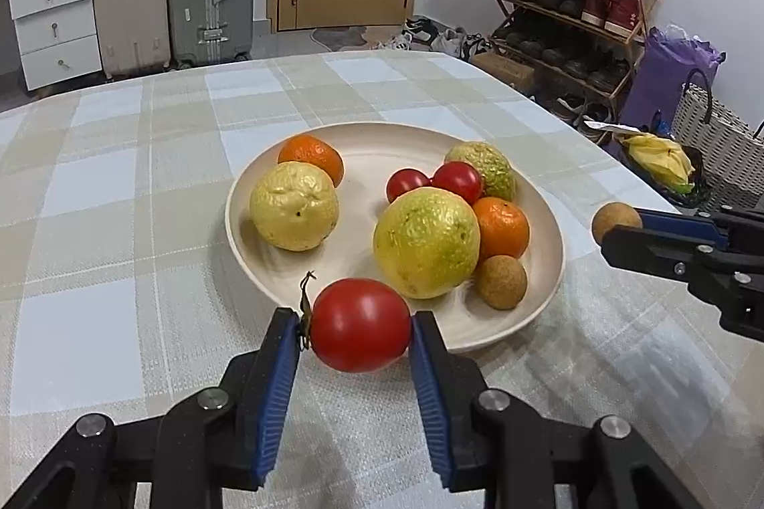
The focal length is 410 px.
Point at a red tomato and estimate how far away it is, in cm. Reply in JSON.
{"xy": [362, 324], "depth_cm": 10.7}
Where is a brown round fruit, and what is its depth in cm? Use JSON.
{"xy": [499, 279], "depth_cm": 19.4}
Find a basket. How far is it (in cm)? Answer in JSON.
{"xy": [700, 113], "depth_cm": 71.1}
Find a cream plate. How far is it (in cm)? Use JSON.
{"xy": [372, 152], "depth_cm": 30.6}
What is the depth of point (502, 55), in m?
1.63
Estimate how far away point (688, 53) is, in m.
0.89
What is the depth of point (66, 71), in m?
1.27
